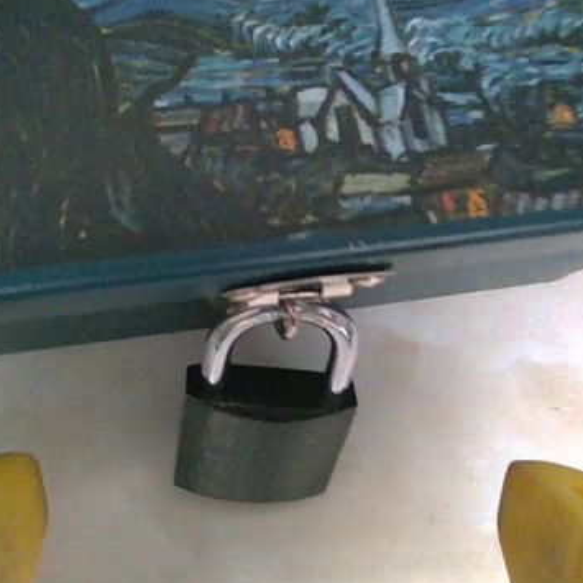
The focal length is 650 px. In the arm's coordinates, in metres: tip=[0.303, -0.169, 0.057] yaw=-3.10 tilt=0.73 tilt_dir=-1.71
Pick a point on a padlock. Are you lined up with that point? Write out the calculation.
Padlock: at (266, 422)
Spot straight below the gripper: (249, 477)
Offset right in the image ≈ 0.001 m
Offset up in the image ≈ 0.010 m
Image right, in the arm's axes = (cos(yaw), sin(yaw)) = (cos(-3.10), sin(-3.10)) = (-0.999, -0.042)
Image up, in the arm's axes = (-sin(yaw), cos(yaw)) = (0.042, -0.999)
Move = offset right * image right + offset up * image up = 0.001 * (-0.999, -0.042) + 0.010 * (0.042, -0.999) = (-0.001, -0.010) m
New position = tip + move = (0.303, -0.169) + (-0.001, -0.010) = (0.302, -0.179) m
Length of the move = sqrt((-0.001)^2 + (-0.010)^2) = 0.010 m
Lined up (within 0.02 m)? 0.010 < 0.02, so yes
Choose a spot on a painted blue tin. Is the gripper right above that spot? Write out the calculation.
Painted blue tin: at (247, 68)
Spot straight below the gripper: (249, 477)
Offset right in the image ≈ -0.009 m
Offset up in the image ≈ 0.050 m
Image right, in the arm's axes = (cos(yaw), sin(yaw)) = (cos(-3.10), sin(-3.10)) = (-0.999, -0.042)
Image up, in the arm's axes = (-sin(yaw), cos(yaw)) = (0.042, -0.999)
Move = offset right * image right + offset up * image up = -0.009 * (-0.999, -0.042) + 0.050 * (0.042, -0.999) = (0.011, -0.050) m
New position = tip + move = (0.303, -0.169) + (0.011, -0.050) = (0.314, -0.219) m
Length of the move = sqrt(0.011^2 + (-0.050)^2) = 0.051 m
Lined up (within 0.02 m)? 0.051 >= 0.02, so no
